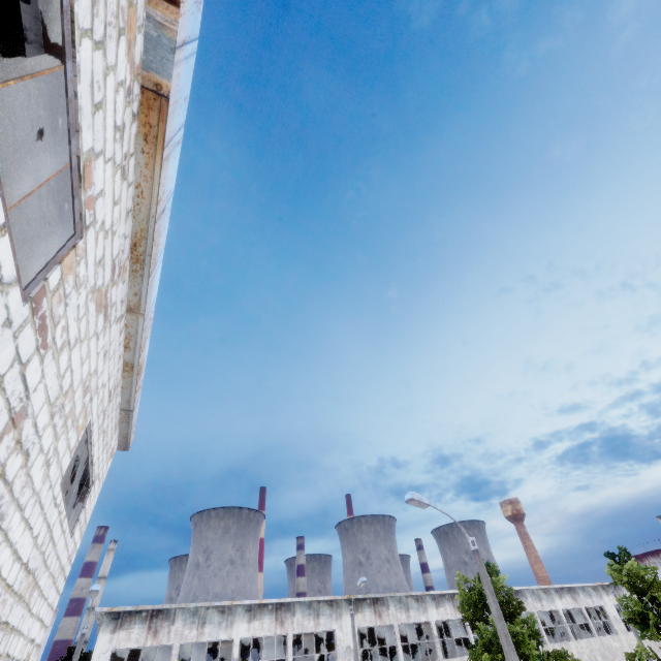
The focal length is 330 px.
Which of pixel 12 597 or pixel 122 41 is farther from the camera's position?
pixel 12 597

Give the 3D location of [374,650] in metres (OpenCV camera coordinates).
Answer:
(5.29, 38.54, 39.84)

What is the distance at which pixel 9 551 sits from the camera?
3.53 metres

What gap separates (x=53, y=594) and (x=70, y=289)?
6.57m

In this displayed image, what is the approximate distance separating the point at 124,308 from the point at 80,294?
230cm

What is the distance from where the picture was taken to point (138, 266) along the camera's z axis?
5277 mm

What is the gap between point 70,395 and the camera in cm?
413

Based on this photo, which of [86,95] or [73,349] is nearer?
[86,95]

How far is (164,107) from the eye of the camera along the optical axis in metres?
3.84

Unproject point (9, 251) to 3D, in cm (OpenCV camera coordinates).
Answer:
(-211, -52, 217)

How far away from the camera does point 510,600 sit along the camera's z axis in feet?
51.0

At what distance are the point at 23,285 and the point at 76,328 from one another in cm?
133

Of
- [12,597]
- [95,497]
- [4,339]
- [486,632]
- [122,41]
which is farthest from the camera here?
[486,632]

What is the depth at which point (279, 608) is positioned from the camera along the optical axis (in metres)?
26.2

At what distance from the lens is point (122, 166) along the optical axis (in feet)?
12.4

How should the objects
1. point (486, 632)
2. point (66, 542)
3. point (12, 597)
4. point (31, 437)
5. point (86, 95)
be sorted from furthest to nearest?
point (486, 632)
point (66, 542)
point (12, 597)
point (31, 437)
point (86, 95)

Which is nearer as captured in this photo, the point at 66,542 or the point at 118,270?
the point at 118,270

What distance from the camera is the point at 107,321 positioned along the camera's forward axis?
490cm

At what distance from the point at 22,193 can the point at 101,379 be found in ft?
9.71

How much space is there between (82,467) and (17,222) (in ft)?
14.9

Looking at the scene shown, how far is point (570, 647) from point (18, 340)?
53503 millimetres

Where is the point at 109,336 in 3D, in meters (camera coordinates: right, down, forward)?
(-3.49, 0.09, 5.24)

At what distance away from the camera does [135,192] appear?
4473 mm
